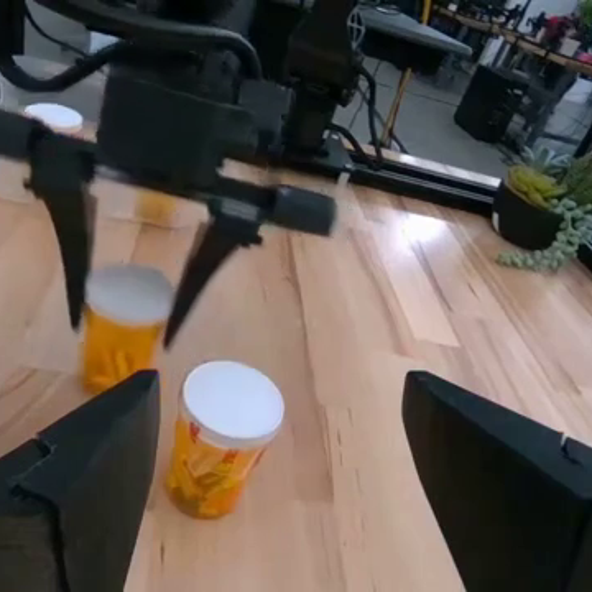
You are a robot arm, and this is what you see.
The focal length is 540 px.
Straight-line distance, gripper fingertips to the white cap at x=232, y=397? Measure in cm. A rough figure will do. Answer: Approximately 13 centimetres.
